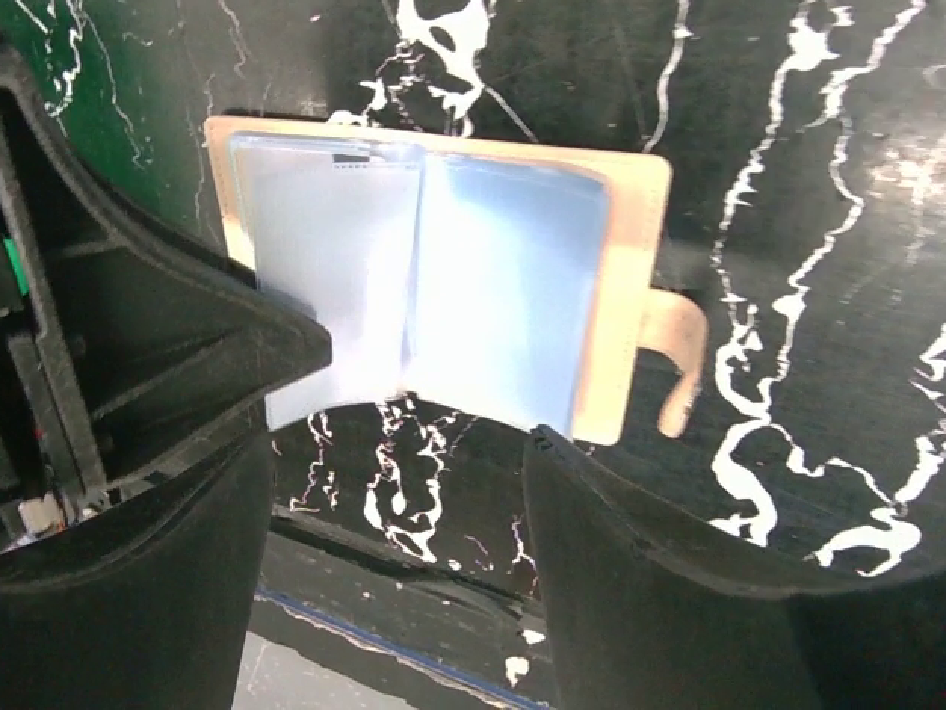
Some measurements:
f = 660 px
How far to the left or right of where the gripper is pointing is the tan card holder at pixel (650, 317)? Reply in plain English. Answer: Should be 8.0 centimetres right.
how far forward along the tool axis is the tan card holder relative to the finger tips
Reply in plain English. Answer: 5.9 centimetres more.
